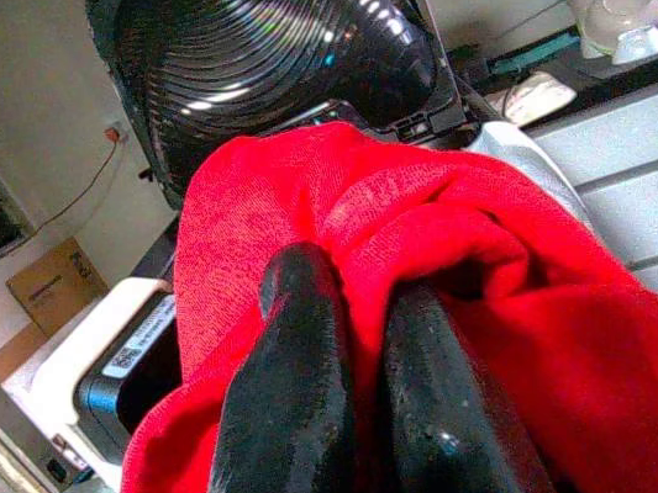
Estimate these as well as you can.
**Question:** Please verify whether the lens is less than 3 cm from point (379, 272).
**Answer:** Nope.

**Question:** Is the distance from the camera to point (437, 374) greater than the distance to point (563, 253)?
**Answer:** Nope.

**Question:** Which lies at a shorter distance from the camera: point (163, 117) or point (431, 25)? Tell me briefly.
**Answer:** Out of point (163, 117) and point (431, 25), closest to the camera is point (431, 25).

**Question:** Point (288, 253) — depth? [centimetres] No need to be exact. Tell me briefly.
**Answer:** Point (288, 253) sits 9 cm from the camera.

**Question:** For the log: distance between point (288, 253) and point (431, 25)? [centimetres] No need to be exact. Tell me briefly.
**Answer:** In the real scene, point (288, 253) and point (431, 25) are separated by 60 cm, point to point.

